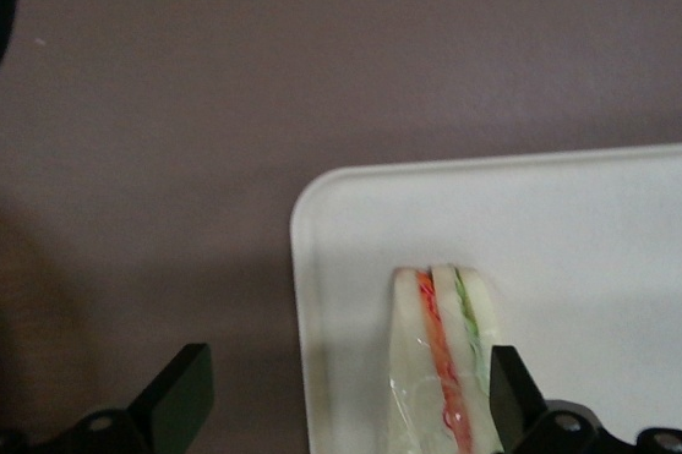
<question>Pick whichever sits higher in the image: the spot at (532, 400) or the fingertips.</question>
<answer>The fingertips.</answer>
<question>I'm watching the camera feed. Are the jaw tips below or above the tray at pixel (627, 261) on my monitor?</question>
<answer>Below.</answer>
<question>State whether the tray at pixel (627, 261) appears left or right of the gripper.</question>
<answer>Right.</answer>
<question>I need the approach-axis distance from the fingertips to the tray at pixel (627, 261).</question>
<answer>0.104 m.</answer>
